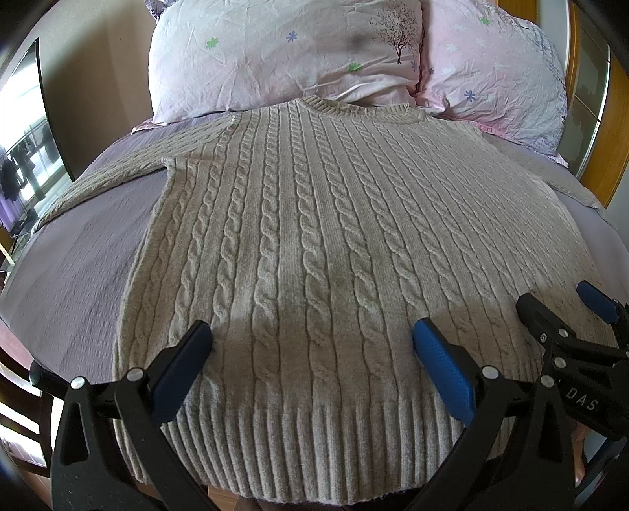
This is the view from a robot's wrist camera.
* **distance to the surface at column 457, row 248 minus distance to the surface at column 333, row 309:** 1 in.
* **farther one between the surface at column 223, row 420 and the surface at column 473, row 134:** The surface at column 473, row 134.
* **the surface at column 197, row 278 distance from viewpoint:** 5 in.
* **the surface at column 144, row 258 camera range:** 5 in.
